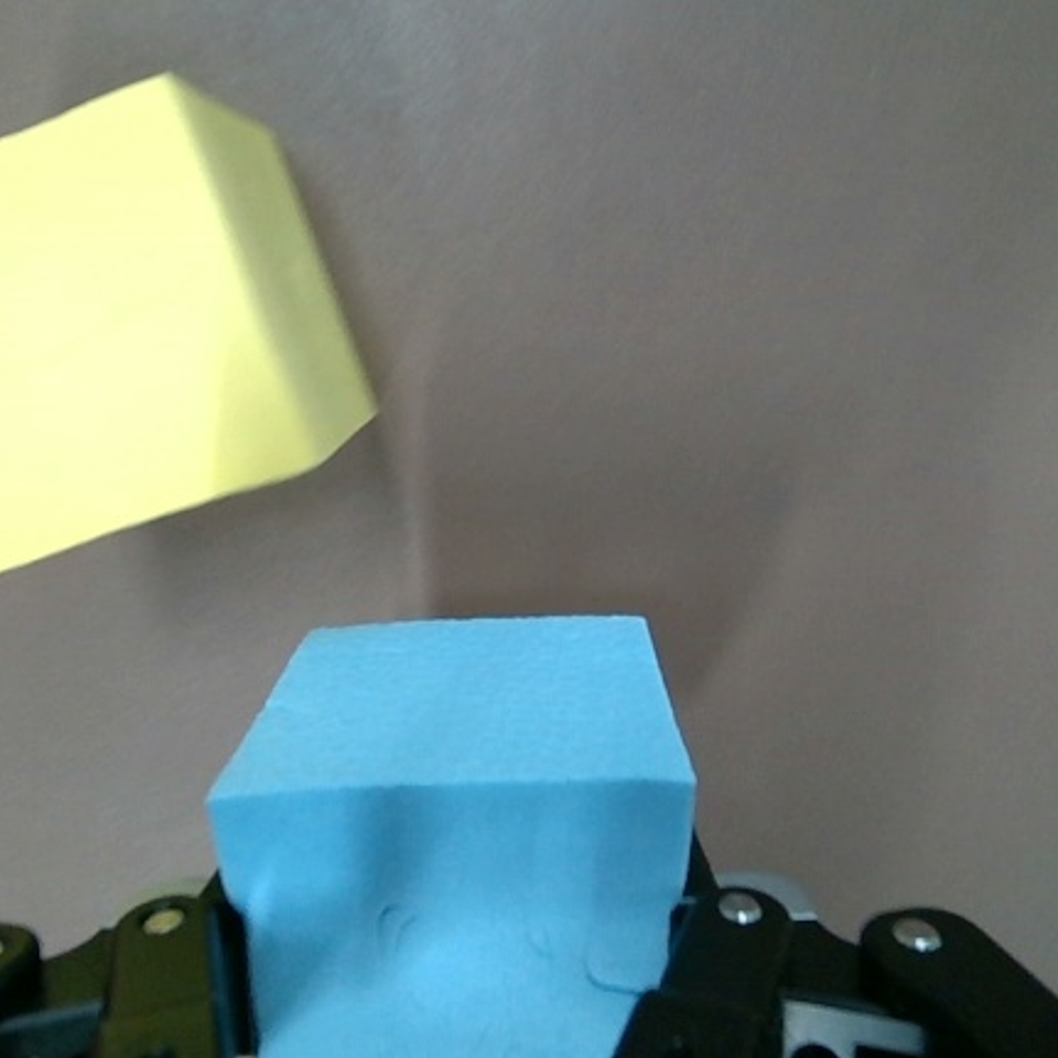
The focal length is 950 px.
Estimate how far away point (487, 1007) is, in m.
0.117
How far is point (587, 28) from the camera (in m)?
0.190
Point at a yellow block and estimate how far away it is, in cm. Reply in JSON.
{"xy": [87, 305], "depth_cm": 14.1}
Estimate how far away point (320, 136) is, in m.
0.195
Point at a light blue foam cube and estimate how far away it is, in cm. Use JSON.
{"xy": [452, 801], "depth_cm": 11.3}
